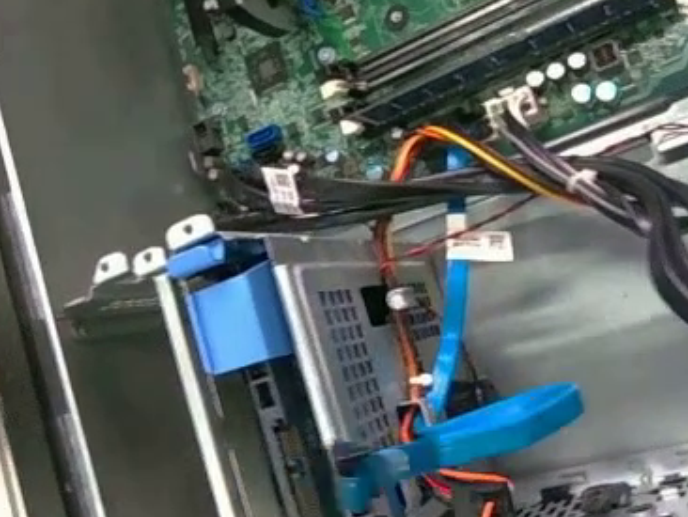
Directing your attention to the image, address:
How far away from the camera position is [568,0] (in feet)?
1.024

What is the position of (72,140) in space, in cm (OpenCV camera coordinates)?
(-11.1, -4.8, 30.6)

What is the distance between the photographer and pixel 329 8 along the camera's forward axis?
1.216 feet

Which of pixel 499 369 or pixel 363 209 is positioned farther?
pixel 499 369

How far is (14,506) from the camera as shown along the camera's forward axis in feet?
1.632

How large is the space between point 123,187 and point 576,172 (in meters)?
0.189

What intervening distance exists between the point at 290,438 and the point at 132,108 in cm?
19.8

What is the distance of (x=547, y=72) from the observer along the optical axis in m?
0.319

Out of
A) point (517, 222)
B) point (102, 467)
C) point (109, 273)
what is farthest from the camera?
point (517, 222)

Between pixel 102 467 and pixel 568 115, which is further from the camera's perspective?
pixel 568 115

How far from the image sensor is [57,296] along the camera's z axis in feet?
0.847

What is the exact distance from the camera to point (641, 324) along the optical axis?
326 mm

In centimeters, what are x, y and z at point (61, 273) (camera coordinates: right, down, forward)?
(-10.3, 0.6, 27.0)

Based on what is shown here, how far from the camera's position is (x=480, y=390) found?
1.095ft

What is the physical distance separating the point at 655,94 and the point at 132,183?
0.226 metres

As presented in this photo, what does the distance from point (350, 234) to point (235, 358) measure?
11.0cm

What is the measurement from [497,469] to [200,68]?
25.9 cm

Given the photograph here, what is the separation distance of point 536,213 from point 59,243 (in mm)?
207

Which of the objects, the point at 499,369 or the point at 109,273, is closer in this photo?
the point at 109,273

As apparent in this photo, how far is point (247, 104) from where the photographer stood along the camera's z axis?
0.392 metres

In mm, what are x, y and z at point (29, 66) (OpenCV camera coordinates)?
(-121, -74, 288)

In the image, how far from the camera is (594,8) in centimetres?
29.3

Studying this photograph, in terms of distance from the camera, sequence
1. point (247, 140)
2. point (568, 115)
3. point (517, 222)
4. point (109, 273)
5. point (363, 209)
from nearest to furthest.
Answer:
1. point (109, 273)
2. point (363, 209)
3. point (568, 115)
4. point (517, 222)
5. point (247, 140)
